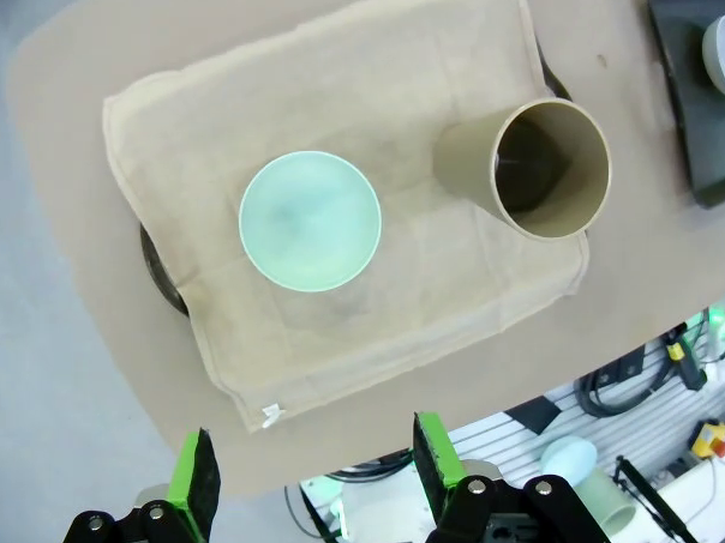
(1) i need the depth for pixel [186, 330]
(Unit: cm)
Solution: Roughly 41.9 cm from the viewpoint.
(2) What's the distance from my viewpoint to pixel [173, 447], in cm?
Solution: Close to 45.9 cm.
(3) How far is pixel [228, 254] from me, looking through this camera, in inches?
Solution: I'd say 15.5 in.
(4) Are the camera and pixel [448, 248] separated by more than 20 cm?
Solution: yes
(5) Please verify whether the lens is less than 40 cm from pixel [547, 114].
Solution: yes
